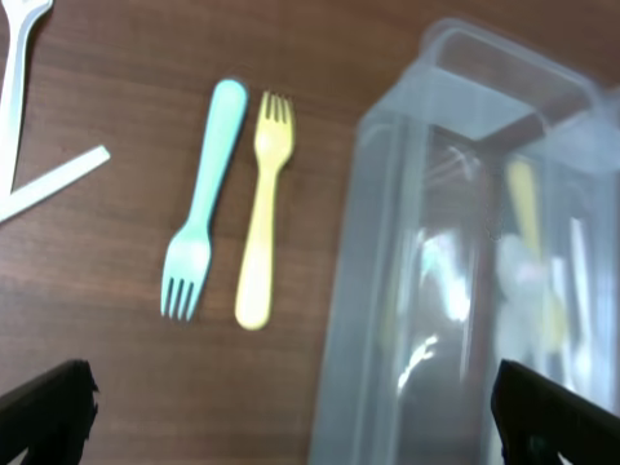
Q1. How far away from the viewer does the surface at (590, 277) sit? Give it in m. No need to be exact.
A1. 0.38

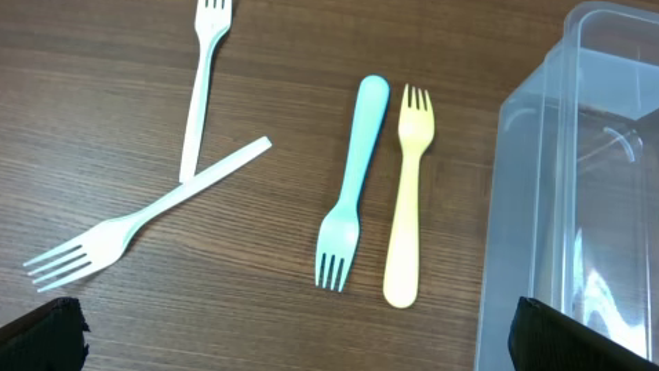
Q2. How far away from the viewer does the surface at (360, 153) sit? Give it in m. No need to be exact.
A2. 0.31

